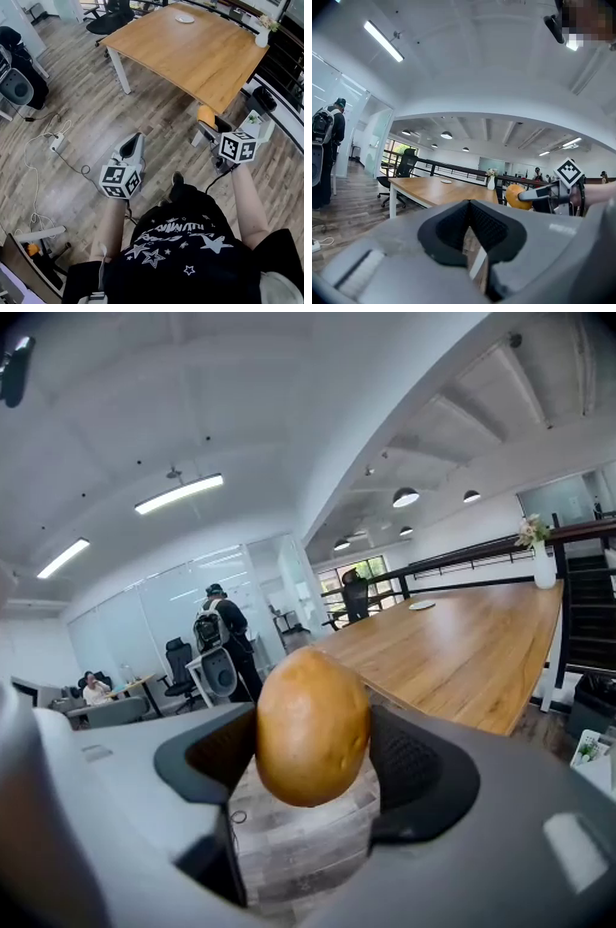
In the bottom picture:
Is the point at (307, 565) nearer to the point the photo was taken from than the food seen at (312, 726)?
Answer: No
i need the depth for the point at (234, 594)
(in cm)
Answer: ~327.6 cm
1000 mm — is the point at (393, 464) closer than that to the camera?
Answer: No
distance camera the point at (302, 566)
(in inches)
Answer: ~141.4 in
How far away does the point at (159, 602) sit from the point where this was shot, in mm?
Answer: ~2899 mm
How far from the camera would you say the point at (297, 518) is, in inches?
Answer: ~137.8 in
